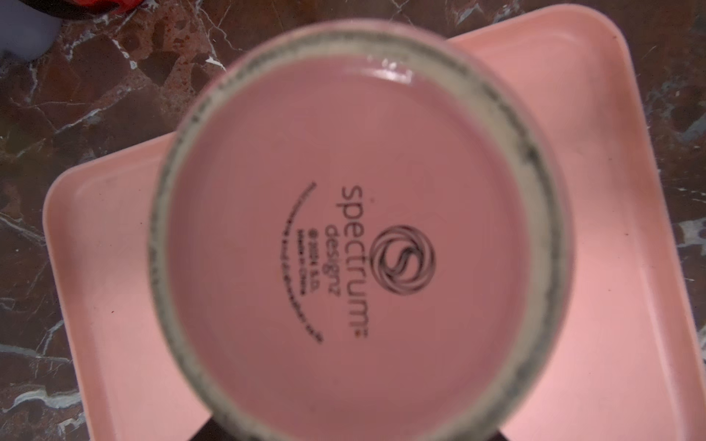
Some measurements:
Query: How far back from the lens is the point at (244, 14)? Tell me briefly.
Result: The point at (244, 14) has a depth from the camera of 17.1 centimeters.
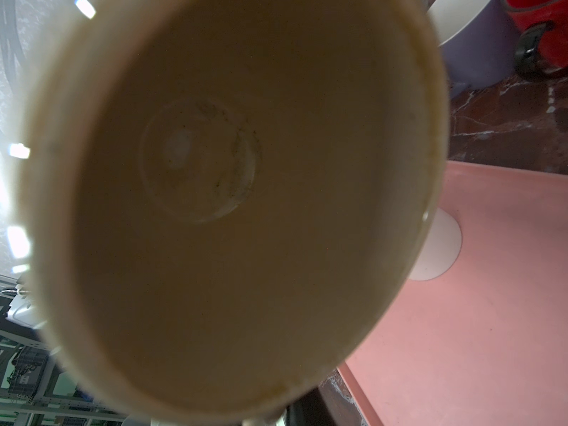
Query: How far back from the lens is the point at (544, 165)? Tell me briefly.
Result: The point at (544, 165) has a depth from the camera of 23.5 centimeters.
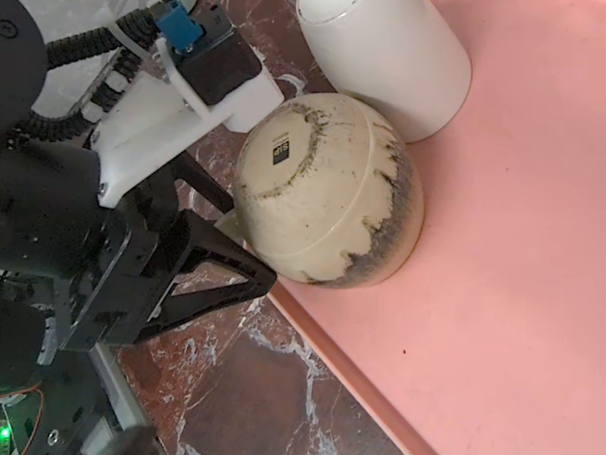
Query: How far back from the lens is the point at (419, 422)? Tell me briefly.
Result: The point at (419, 422) has a depth from the camera of 30.1 centimeters.
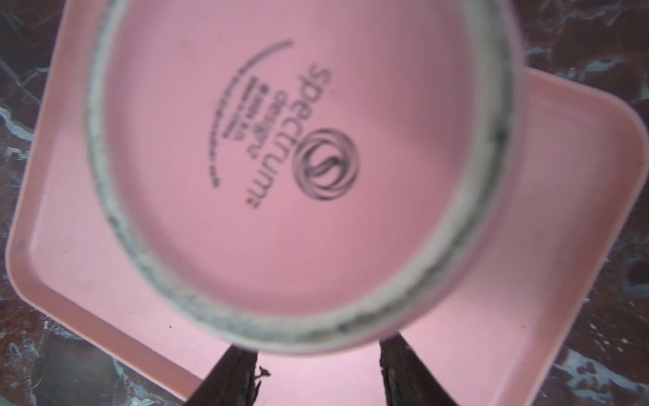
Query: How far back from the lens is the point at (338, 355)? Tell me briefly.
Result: The point at (338, 355) has a depth from the camera of 15.9 centimeters.
